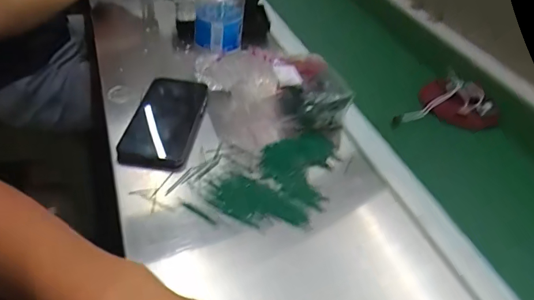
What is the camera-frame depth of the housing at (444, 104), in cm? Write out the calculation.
Opposite edges: (391, 120), (498, 123)
Real span across the line of sight: about 15.5 cm
Span in pixels = sqrt((498 - 391)^2 + (123 - 120)^2) = 107 px
Focal length: about 410 px
Distance = focal length * real span / span in pixels = 410 * 15.5 / 107 = 59.4 cm
